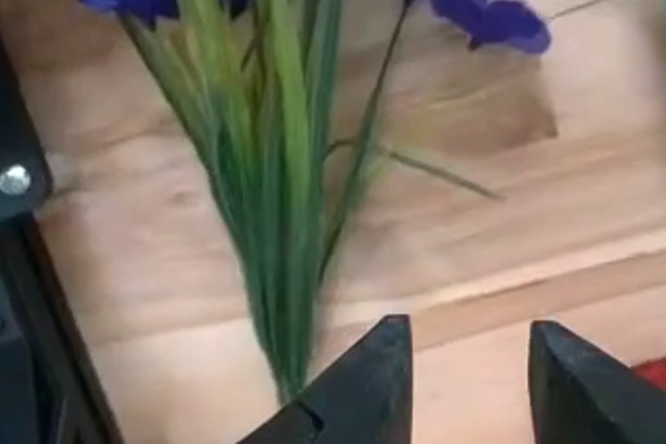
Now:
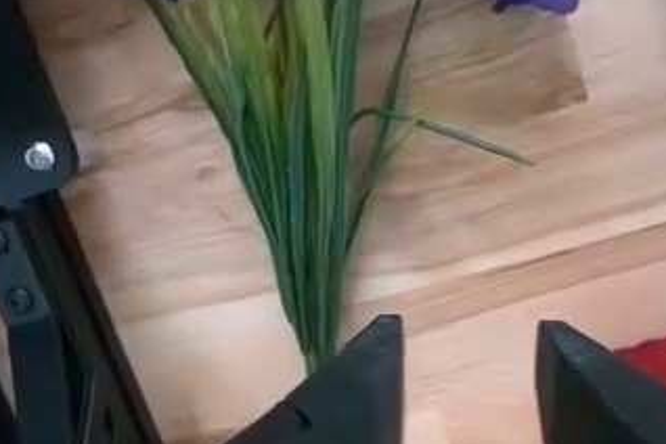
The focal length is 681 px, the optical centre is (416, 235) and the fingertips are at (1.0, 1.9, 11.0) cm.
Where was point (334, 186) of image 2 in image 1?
[309, 212]
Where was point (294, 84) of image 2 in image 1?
[269, 112]
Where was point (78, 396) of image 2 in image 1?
[47, 418]
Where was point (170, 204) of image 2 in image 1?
[145, 227]
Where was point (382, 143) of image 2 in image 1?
[357, 172]
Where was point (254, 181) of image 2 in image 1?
[229, 205]
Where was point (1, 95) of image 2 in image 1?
out of view
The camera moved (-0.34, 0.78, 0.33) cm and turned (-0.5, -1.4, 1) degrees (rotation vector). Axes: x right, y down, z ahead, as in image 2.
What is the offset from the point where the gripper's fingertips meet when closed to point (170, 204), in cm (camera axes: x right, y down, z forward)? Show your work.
Match in image 1: (145, 227)
Lens distortion: small
Without the rotation = (145, 227) rotated by (0.5, 1.4, -1) degrees = (164, 226)
Shift in y = 226 - 204 = 22 px
Pixels from centre = 226 - 235 = -9 px
Depth = (focal length * move down - pixels from centre * move ahead) / shift = (681 * 0.78 - (-9) * 0.33) / 22 = (531.18 - (-2.97)) / 22 = 534.15 / 22 = 24.3 cm
Right of the camera = (x - centre x) * depth / focal length = (170 - 416) * 24.3 / 681 = -8.8 cm
Down from the camera = (y - centre y) * depth / focal length = (204 - 235) * 24.3 / 681 = -1.1 cm
From the fingertips = (right, down, depth) - fingertips = (-8.8, -1.1, 24.3) - (1.0, 1.9, 11.0) = (-9.8, -3.0, 13.3) cm
Would the fingertips close on that exact spot? no
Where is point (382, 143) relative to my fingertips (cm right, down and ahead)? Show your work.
Match in image 1: (357, 172)
Lens distortion: small
Without the rotation = (357, 172) rotated by (0.5, 1.4, -1) degrees = (373, 167)
Shift in y = 167 - 143 = 24 px
Pixels from centre = 167 - 235 = -68 px
Depth = (focal length * move down - pixels from centre * move ahead) / shift = (681 * 0.78 - (-68) * 0.33) / 24 = (531.18 - (-22.44)) / 24 = 553.62 / 24 = 23.1 cm
Right of the camera = (x - centre x) * depth / focal length = (382 - 416) * 23.1 / 681 = -1.2 cm
Down from the camera = (y - centre y) * depth / focal length = (143 - 235) * 23.1 / 681 = -3.1 cm
From the fingertips = (right, down, depth) - fingertips = (-1.2, -3.1, 23.1) - (1.0, 1.9, 11.0) = (-2.2, -5.0, 12.1) cm
Would the fingertips close on that exact spot? no
